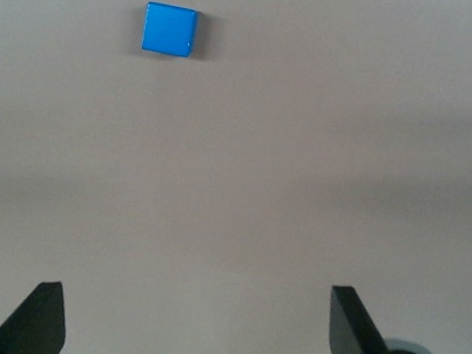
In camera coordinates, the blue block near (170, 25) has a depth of 0.47 metres.
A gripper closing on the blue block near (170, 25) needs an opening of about 0.05 metres.
